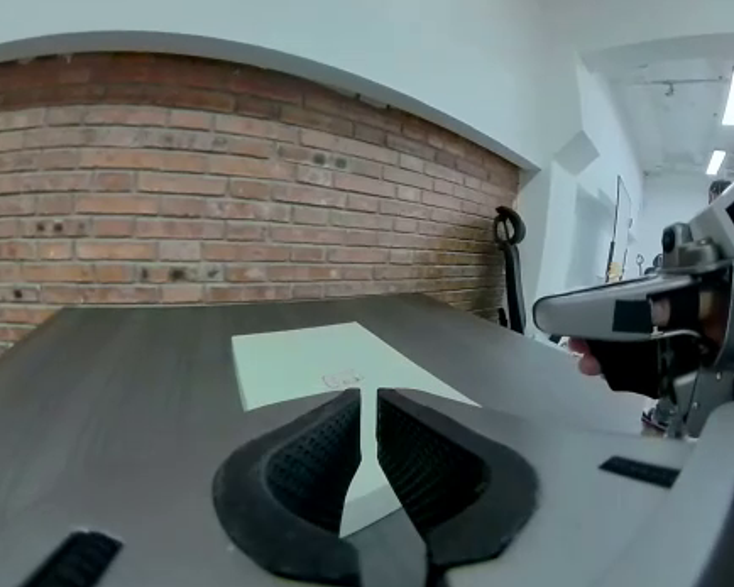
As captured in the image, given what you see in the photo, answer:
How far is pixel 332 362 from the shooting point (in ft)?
1.209

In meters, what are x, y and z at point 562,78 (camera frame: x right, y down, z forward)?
(1.038, -1.091, 0.856)

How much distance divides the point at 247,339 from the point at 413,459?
385 millimetres

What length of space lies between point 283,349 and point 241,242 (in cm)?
42.1

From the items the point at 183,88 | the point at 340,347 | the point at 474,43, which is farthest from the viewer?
the point at 474,43

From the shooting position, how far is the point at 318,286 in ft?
2.696

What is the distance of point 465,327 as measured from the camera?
0.715 metres

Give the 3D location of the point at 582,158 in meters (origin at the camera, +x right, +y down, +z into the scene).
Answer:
(1.246, -0.740, 1.075)

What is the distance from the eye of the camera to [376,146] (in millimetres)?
780

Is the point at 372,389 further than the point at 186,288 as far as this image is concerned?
No

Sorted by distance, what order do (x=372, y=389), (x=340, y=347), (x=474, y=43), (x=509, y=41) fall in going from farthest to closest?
(x=509, y=41)
(x=474, y=43)
(x=340, y=347)
(x=372, y=389)

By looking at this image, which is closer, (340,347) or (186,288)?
(340,347)

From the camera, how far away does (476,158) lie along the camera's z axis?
3.351ft

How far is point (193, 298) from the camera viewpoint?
0.638 metres

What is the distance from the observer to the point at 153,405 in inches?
11.26

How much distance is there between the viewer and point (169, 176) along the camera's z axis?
521mm

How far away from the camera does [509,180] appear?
1188 millimetres

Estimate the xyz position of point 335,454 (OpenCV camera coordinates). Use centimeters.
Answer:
(-1.1, 6.0, 8.8)

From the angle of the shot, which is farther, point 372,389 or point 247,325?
point 247,325

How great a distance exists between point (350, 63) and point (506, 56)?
0.854 metres

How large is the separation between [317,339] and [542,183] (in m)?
1.382

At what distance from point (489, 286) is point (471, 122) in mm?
845

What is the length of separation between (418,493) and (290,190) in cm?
75.5
